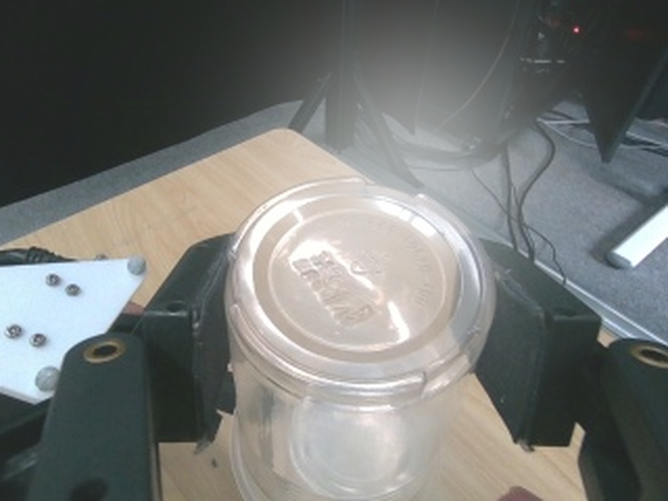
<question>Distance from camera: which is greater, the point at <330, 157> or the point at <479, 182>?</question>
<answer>The point at <479, 182>, I'd say.</answer>
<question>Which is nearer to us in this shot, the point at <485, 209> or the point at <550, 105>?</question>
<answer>The point at <485, 209> sits closer.</answer>
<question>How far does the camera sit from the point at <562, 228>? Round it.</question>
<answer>1.4 meters.</answer>
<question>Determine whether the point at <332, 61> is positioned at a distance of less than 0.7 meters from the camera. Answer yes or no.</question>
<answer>No.</answer>
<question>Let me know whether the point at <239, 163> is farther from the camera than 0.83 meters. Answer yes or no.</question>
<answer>No.</answer>
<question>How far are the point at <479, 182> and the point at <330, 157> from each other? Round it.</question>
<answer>About 1.1 meters apart.</answer>
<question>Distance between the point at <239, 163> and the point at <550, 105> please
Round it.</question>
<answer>1.6 meters or so.</answer>
